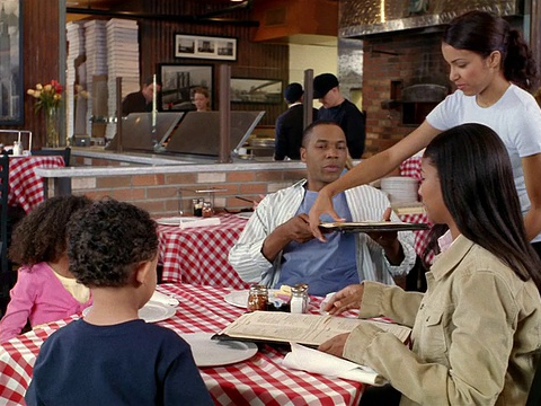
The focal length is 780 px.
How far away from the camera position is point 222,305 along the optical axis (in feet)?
7.58

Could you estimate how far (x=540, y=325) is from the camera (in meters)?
1.64

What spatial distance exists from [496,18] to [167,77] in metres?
12.2

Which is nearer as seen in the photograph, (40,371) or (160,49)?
(40,371)

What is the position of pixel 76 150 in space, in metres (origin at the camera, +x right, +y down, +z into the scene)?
(-2.11, -0.57, 8.43)

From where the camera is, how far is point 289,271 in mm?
2965

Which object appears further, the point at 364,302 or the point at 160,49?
the point at 160,49

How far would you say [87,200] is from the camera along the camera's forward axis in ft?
8.89

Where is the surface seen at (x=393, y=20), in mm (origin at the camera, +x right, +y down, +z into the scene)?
(1572, -2319, 9892)

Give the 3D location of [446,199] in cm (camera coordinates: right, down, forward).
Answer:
(38, -1, 168)

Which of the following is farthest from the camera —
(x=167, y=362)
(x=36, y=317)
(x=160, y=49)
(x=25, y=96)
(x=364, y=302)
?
(x=160, y=49)

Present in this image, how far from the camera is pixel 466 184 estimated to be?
1653 millimetres

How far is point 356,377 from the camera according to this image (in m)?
1.61

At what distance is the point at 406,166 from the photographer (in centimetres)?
682

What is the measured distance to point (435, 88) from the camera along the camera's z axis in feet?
32.1

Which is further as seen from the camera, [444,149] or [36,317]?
[36,317]

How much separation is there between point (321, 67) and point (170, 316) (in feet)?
45.9

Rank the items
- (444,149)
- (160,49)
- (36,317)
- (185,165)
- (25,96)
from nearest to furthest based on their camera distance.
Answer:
(444,149), (36,317), (185,165), (25,96), (160,49)

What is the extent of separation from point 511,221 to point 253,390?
2.13 feet

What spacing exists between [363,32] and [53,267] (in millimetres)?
8488

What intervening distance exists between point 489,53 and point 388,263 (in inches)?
38.8

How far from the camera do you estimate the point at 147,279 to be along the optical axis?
5.07 ft

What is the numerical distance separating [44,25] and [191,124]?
132 inches
